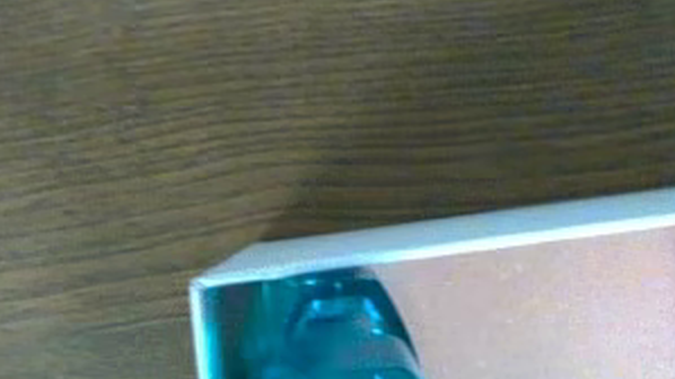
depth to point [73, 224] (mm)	217
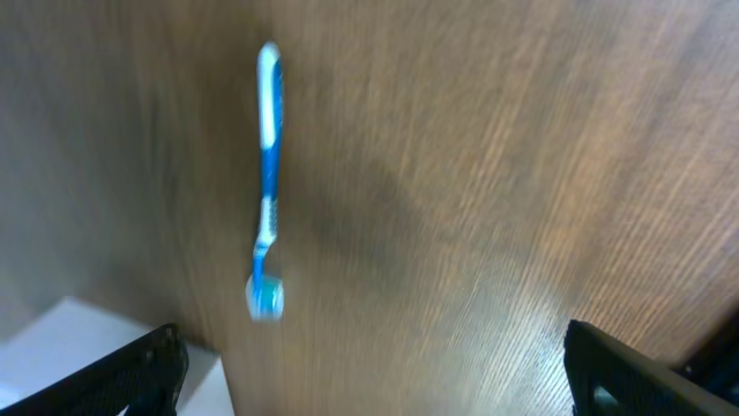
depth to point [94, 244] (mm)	324
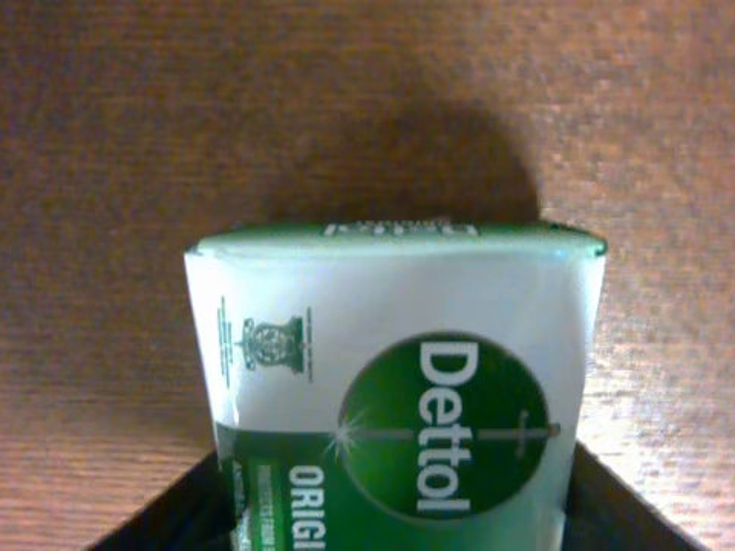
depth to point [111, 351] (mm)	98
